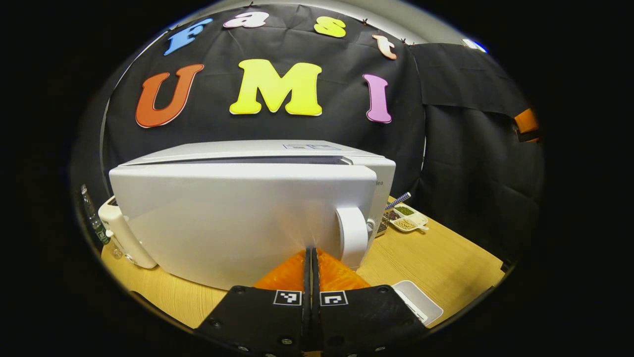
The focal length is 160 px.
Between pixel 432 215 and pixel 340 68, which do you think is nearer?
pixel 340 68

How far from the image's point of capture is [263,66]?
0.425 metres

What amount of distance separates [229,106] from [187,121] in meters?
0.165

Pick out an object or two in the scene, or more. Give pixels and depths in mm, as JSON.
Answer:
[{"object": "handle", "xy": [350, 237], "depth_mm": 118}]

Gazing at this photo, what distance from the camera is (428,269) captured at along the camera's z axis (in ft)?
0.751

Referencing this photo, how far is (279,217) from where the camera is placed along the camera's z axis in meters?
0.127

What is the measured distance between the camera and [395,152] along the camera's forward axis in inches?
28.86

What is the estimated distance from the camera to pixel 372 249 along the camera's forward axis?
323mm

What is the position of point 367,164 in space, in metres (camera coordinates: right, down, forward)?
(0.059, -0.021, 0.172)

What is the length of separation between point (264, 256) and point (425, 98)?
3.603 ft

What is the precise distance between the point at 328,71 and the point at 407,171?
72.6 centimetres

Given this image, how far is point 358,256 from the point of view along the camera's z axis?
0.397ft

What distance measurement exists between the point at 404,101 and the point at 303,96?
1.847 ft

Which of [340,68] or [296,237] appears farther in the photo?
[340,68]

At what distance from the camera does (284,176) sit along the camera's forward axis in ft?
0.390

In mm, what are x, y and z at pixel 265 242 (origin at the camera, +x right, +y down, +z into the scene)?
(-47, 65, 133)

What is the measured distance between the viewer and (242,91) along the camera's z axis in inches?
17.06

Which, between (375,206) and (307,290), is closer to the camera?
(307,290)
